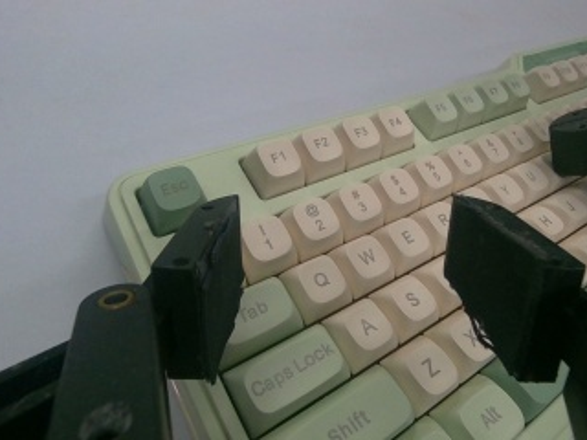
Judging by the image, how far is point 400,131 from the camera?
0.526ft

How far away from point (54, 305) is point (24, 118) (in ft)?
0.316

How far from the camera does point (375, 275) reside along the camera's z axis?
125mm

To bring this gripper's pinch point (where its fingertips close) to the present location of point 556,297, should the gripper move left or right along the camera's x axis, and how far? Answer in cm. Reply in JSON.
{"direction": "right", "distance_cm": 2.9}

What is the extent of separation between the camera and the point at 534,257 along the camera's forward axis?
0.064 meters

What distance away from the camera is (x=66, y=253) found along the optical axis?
0.146 metres

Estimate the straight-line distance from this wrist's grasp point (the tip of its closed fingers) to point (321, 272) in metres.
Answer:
0.014

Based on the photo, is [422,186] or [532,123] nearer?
[422,186]

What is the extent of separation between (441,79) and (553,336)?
23.3cm

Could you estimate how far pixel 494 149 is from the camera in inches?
6.62

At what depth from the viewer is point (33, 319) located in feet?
0.429

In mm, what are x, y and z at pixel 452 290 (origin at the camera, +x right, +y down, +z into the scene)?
(51, 23, 127)

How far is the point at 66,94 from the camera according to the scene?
0.193m

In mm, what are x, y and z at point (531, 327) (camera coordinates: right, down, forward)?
(40, 18, 65)

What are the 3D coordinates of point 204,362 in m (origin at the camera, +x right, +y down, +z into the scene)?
(-0.016, 0.026, 0.073)

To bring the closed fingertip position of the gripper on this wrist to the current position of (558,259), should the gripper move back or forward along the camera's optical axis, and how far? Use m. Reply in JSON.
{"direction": "back", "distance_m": 0.050}

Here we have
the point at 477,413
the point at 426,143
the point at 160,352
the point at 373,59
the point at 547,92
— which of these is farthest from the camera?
the point at 373,59

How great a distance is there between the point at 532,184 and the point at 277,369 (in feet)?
0.438

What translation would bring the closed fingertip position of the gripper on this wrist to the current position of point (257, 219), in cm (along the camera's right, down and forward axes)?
(-2.4, -0.7, 1.2)

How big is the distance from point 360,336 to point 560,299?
5.9cm

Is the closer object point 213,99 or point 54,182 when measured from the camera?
point 54,182

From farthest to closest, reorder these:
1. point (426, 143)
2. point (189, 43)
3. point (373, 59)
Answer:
point (373, 59), point (189, 43), point (426, 143)

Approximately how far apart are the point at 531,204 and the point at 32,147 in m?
0.213

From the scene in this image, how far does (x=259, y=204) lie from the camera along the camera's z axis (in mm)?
137

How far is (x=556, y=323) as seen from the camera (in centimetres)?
6.4

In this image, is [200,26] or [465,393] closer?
[465,393]

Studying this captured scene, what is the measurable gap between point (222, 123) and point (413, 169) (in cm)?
9.9
